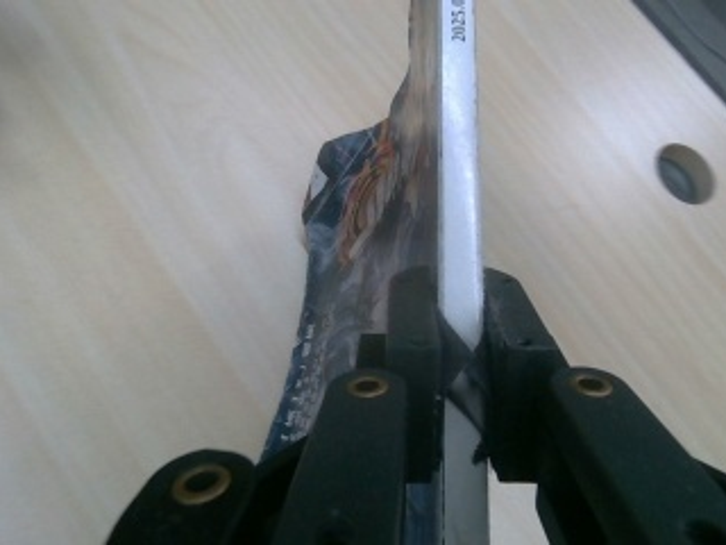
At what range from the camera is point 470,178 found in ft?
0.294

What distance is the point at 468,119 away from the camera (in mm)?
92

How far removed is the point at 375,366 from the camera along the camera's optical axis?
0.272ft

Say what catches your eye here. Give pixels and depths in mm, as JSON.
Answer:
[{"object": "magazine", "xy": [459, 180], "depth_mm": 90}]

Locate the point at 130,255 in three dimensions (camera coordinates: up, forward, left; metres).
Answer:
(0.009, 0.259, 0.117)

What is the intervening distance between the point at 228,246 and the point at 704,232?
1.033 ft

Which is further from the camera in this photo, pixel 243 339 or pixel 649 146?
pixel 649 146

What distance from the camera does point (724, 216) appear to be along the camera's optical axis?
332mm

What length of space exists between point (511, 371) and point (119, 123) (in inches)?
10.86

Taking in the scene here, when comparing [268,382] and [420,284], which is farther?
[268,382]

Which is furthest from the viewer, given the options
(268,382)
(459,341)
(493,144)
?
(493,144)

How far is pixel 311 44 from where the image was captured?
31.8 cm

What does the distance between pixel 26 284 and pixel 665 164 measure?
1.306ft

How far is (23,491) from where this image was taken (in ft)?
0.723

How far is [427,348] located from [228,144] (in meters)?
0.244

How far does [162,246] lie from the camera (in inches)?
10.35

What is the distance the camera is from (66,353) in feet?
0.787

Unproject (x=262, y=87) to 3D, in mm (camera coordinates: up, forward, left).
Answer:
(111, 302, 60)
